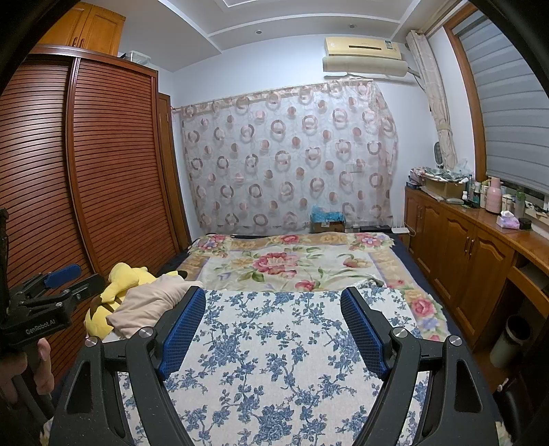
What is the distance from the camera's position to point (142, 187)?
1.124m

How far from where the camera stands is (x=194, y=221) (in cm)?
248.8

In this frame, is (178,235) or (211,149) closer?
(178,235)

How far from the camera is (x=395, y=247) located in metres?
1.314

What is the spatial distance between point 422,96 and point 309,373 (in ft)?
8.625

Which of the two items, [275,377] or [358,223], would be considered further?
[358,223]

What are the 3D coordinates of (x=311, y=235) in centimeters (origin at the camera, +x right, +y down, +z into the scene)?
(30.1, -1.3, 159.9)

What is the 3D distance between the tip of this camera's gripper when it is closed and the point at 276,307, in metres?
0.428

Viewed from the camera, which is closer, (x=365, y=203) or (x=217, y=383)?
(x=217, y=383)

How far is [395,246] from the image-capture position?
4.347 ft

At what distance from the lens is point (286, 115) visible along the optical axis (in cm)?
191.5

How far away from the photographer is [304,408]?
0.267m

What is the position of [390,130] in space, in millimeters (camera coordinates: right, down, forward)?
(1215, -1082, 1751)

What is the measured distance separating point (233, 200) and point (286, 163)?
2.313 ft

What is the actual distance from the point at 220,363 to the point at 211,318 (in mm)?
151

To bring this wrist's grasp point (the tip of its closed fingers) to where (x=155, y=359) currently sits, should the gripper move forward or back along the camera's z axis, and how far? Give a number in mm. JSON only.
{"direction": "back", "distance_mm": 60}

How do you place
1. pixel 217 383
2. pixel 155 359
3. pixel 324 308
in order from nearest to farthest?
pixel 155 359 < pixel 217 383 < pixel 324 308

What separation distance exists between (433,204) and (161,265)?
212.4cm

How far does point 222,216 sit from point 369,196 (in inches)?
63.98

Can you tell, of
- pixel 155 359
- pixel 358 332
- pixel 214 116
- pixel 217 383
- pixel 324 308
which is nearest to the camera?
pixel 155 359

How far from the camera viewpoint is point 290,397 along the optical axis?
292 millimetres

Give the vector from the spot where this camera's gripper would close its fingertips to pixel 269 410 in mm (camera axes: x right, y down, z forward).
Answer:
(-3, 252, 142)

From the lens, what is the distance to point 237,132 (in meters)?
2.051

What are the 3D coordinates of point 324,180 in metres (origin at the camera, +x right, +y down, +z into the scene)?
(0.536, -0.569, 2.087)

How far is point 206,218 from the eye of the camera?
2.455 metres

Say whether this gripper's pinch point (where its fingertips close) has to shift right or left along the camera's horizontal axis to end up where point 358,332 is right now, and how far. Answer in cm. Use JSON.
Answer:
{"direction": "right", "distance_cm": 4.3}

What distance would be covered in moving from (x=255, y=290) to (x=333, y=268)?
457mm
